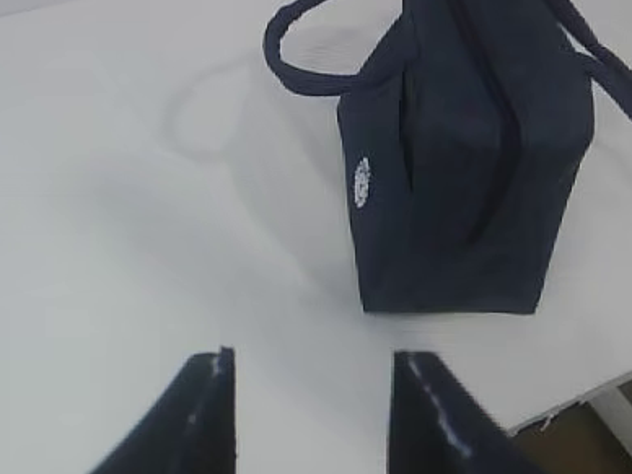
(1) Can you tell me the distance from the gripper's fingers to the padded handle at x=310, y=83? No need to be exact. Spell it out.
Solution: Forty-two centimetres
